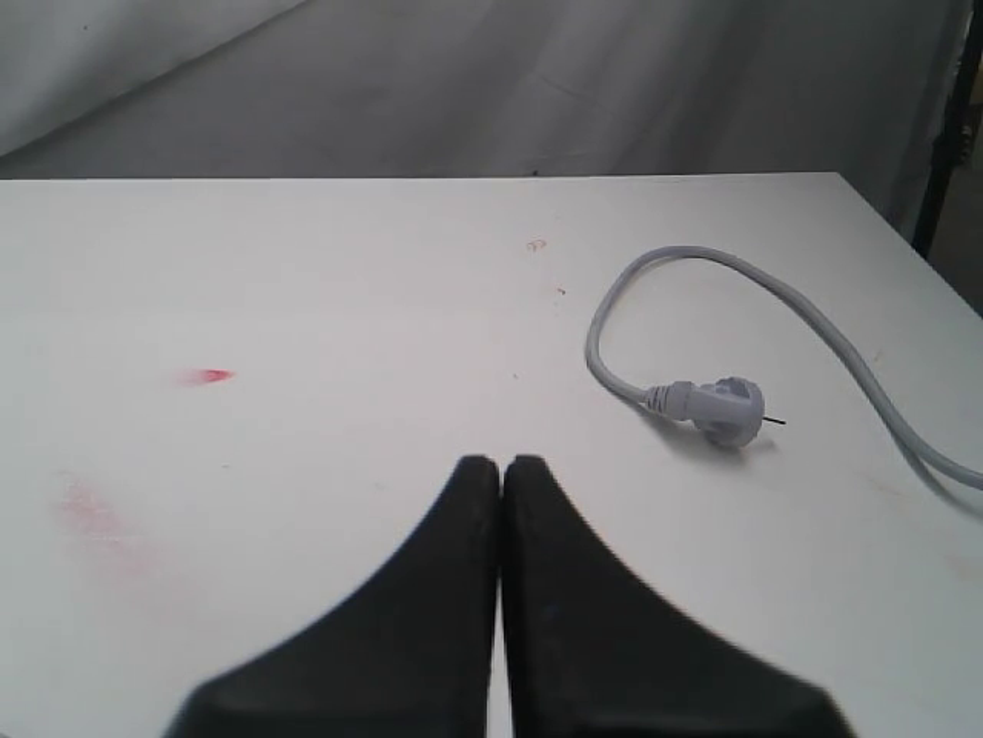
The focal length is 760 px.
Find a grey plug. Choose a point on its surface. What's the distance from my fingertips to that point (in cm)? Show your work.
Where the fingertips would meet: pixel (500, 551), depth ≈ 12.0 cm
Grey plug: pixel (725, 408), depth ≈ 35.7 cm
Ahead = object depth − fingertip depth = 35.7 − 12.0 = 23.7 cm
Right of the fingertips ≈ 10.9 cm
Down from the fingertips ≈ -0.1 cm
Straight-line distance = √(ahead² + right² + down²) = √(23.7² + 10.9² + (-0.1)²) = 26.1 cm
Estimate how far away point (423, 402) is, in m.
0.42
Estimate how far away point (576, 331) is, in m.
0.47
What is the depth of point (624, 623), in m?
0.07
